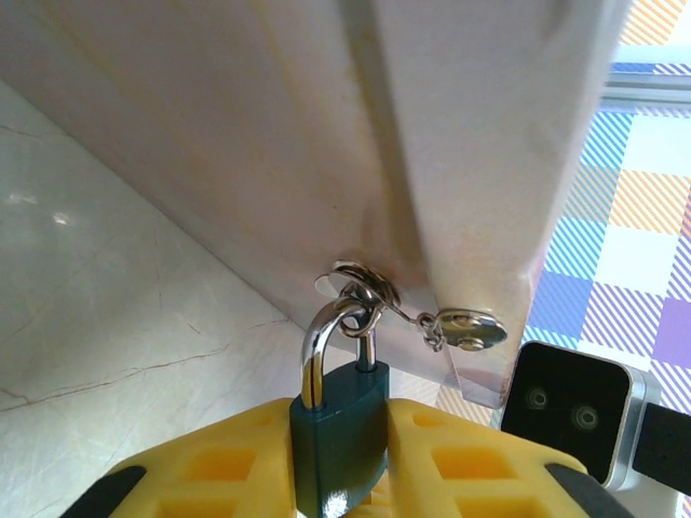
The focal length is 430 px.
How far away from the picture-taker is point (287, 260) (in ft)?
0.325

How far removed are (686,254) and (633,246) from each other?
62 millimetres

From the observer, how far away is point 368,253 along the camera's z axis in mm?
75

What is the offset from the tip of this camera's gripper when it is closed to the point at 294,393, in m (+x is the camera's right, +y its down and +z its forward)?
(-0.021, 0.025, 0.098)

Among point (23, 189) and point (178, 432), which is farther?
point (178, 432)

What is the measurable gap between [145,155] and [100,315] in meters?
0.042

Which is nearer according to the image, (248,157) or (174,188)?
(248,157)

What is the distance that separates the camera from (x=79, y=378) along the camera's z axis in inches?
3.67

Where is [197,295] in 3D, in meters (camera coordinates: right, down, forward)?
(-0.041, 0.010, 0.121)

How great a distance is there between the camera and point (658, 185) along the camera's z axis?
2.001ft

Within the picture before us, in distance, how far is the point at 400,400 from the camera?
0.086m

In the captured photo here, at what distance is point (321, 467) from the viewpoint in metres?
0.078

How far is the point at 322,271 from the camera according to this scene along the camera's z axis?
0.095 m

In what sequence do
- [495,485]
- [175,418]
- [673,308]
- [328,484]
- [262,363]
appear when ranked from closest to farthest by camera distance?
[495,485], [328,484], [175,418], [262,363], [673,308]

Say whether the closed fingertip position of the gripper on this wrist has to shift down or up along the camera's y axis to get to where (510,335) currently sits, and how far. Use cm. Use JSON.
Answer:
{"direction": "up", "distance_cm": 2.1}

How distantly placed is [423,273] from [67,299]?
0.237 feet

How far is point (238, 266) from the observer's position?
4.84 inches

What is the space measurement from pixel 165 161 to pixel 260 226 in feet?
0.069

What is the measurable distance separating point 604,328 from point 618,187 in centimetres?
21.3

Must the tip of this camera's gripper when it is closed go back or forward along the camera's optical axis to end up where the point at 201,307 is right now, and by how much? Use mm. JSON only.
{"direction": "forward", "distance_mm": 31}

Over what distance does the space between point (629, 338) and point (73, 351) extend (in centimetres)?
68.2

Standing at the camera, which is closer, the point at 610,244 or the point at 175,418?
the point at 175,418

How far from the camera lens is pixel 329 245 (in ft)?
0.260

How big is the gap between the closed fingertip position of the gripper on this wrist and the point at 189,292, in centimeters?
5.6

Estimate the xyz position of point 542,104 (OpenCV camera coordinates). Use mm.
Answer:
(16, -13, 34)

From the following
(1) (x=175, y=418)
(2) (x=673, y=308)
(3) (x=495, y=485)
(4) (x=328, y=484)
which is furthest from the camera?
(2) (x=673, y=308)

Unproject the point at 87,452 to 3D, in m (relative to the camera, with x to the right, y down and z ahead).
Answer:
(-0.060, 0.046, 0.100)
